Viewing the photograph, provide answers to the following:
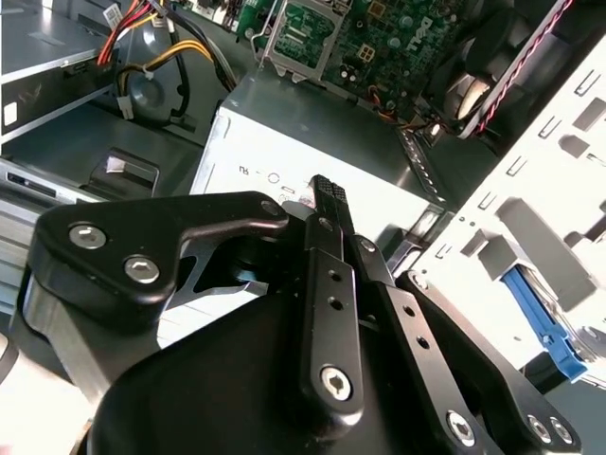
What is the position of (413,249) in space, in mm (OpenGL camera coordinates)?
(66, -14, -221)

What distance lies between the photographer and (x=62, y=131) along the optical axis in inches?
11.26

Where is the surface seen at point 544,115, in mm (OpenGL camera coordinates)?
(113, 51, -171)

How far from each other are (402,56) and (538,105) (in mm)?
151

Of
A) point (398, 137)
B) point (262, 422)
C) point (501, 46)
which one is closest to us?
point (262, 422)

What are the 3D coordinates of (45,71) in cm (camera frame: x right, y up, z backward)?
(-15.8, 9.5, -22.9)

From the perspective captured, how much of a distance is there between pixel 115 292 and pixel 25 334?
0.032 meters

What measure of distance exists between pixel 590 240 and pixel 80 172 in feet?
1.576

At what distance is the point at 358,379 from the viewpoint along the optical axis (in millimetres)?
66

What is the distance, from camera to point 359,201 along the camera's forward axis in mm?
218

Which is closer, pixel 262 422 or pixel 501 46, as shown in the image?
pixel 262 422

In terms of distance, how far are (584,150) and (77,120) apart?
17.18 inches

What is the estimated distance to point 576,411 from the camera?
1760 mm

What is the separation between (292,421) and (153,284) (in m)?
0.034

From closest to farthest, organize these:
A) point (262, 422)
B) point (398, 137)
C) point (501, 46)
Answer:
point (262, 422)
point (501, 46)
point (398, 137)

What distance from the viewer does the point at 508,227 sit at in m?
0.380

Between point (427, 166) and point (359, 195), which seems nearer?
point (359, 195)

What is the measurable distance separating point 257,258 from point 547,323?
0.320 m

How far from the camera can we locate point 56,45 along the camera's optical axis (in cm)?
25.0

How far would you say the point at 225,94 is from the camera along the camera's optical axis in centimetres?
33.3

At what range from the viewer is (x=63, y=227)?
7.1 cm

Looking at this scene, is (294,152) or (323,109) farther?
(323,109)

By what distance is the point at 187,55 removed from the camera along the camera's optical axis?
0.318 meters
